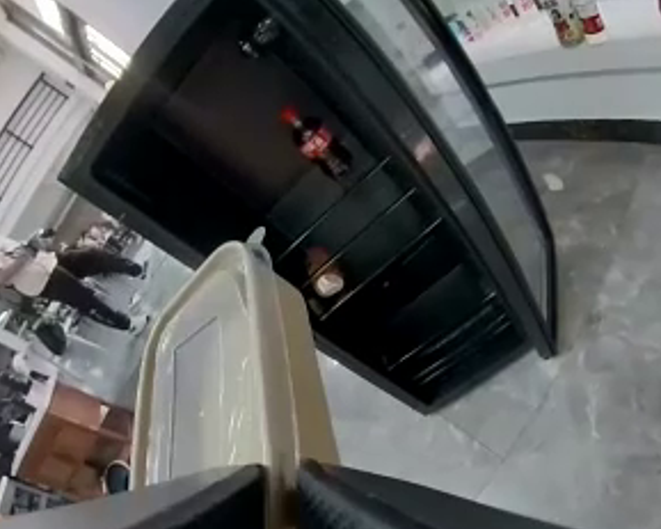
So how far away from us is pixel (325, 53) in this picture? Report lengths in cm.
Answer:
approximately 41.6 cm
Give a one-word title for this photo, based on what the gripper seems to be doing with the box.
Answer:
Gripping
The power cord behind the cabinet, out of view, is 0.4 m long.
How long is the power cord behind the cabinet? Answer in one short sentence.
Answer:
The power cord is 0.4 m long.
How distant is pixel (460, 358) from the fridge seen at (296, 195)? Report lengths in cm.
Answer:
approximately 69.5 cm
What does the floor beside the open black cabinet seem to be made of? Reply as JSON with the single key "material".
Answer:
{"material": "stone tile"}
distance camera the fridge seen at (296, 195)
Report lengths in cm.
Answer:
approximately 68.2 cm
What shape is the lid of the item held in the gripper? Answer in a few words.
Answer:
A rectangle with rounded corners
